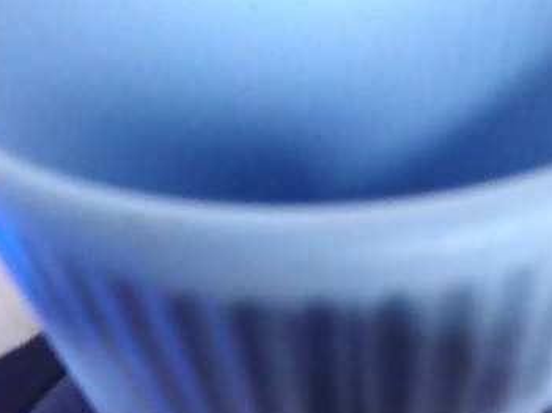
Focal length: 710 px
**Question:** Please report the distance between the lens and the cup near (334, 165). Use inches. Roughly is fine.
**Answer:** 5

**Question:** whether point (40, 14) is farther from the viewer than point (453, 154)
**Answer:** no

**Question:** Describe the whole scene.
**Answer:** A blurry close-up shows a bluish, open container with a smooth rim and vertical ribs or slots on its outside. Its rounded rim spans the view, with its shaded interior visible above. A small dark area and a pale patch appear at the lower left.

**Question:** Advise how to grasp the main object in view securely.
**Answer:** Grip it gently by the rim.

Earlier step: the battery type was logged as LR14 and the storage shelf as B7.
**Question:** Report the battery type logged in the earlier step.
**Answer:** The logged battery type was LR14.

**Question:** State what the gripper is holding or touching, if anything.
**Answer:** Can't tell; no gripper fingers are visible.

